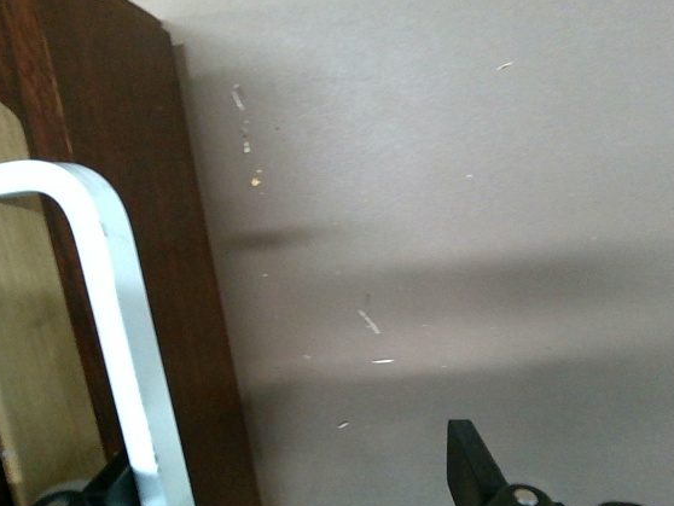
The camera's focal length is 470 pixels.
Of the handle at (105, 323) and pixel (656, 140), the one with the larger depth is pixel (656, 140).
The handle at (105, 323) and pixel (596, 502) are twenty-eight centimetres apart.
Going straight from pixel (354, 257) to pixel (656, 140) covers sixteen centimetres.
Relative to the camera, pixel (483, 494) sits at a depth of eleven centimetres.
